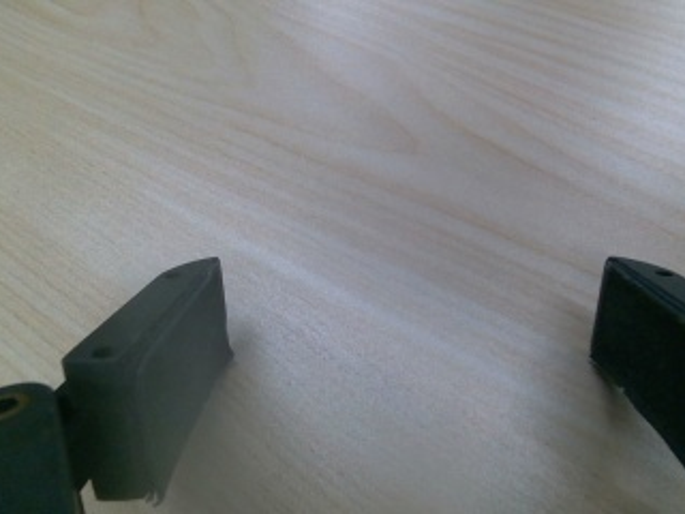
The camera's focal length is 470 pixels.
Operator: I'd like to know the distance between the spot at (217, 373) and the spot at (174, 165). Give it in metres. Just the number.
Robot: 0.090
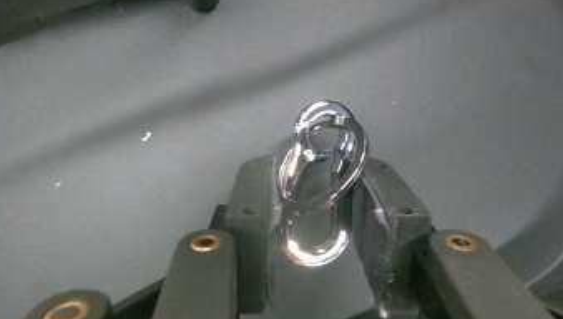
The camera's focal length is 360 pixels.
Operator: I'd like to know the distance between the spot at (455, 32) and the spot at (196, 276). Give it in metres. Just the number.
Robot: 0.131
